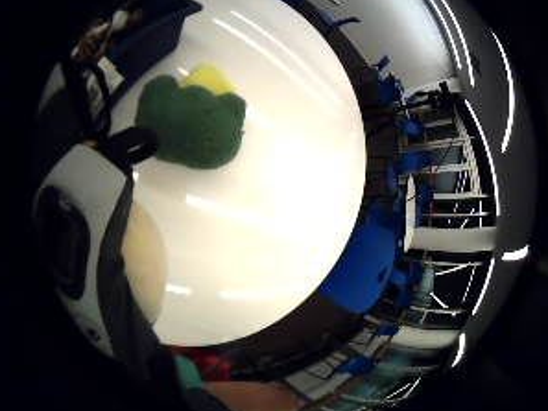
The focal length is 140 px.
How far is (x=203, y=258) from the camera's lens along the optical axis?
0.661 feet

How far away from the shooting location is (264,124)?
23.5cm

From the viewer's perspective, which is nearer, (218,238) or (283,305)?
(218,238)

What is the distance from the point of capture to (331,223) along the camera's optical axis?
36.2cm

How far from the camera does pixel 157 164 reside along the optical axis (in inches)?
6.30

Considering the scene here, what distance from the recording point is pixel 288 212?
11.16 inches

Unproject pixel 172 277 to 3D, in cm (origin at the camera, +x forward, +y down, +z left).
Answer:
(17.4, 11.5, 15.8)

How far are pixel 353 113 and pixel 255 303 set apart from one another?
64.5 cm

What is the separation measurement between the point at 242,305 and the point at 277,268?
0.104m

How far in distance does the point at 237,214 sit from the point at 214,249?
0.223 ft

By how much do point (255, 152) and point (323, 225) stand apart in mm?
246

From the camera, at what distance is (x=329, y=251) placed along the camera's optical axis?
371 millimetres

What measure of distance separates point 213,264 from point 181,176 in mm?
147

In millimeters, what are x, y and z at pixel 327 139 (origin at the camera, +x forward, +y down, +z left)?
(326, -174, -141)

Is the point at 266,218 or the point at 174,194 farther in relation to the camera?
the point at 266,218

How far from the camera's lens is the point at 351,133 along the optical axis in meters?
0.387

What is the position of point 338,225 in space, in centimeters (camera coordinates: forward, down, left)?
(38.1, 6.2, -18.7)

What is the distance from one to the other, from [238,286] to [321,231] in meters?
0.233

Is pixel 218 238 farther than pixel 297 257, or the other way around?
pixel 297 257

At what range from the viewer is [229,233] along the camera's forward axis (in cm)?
22.3

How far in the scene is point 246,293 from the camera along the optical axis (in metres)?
0.242
